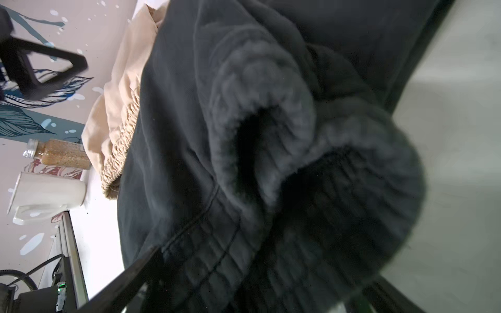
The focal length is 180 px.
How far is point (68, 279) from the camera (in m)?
0.367
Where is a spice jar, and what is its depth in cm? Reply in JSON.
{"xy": [56, 152], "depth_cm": 41.3}
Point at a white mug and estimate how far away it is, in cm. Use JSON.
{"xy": [46, 194], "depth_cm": 38.6}
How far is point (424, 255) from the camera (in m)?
0.078
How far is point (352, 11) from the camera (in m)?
0.102
